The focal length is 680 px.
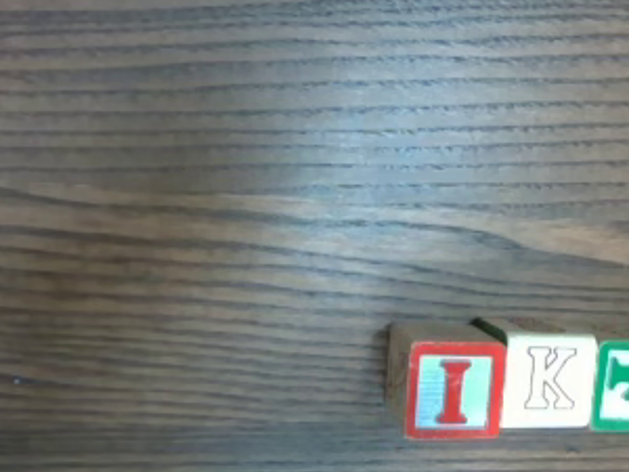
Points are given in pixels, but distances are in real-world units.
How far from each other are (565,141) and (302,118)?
88 millimetres

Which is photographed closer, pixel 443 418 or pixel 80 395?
pixel 443 418

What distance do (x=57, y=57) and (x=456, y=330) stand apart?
0.141 m

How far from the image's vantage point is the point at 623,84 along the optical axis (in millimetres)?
225

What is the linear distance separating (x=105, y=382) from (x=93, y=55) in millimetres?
96

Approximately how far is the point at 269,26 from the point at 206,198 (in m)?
0.055

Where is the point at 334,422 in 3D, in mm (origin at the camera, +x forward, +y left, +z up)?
(224, -7, -62)

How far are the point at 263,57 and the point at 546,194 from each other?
101 mm

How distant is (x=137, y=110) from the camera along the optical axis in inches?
8.44

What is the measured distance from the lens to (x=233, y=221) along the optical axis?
0.218m

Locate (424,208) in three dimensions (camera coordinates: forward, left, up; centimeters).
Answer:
(22.3, -3.6, 0.9)

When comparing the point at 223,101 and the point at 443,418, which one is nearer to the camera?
the point at 443,418

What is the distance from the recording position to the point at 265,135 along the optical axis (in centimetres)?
21.8

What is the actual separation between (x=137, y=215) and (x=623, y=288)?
16.4 cm

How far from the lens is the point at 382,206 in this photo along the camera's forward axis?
22.1 centimetres

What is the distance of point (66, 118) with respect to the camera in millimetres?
213

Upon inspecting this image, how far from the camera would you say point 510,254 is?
226 mm

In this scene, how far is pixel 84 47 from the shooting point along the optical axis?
21.3 cm

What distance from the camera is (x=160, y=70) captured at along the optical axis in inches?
8.44

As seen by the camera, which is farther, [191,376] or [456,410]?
[191,376]

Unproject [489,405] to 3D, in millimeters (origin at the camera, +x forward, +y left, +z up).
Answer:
(197, -52, -51)
